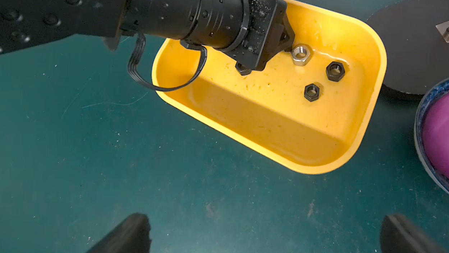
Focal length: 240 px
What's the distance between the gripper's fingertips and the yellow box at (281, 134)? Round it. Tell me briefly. The distance separating the yellow box at (281, 134) from the fingertips is 0.20 m.
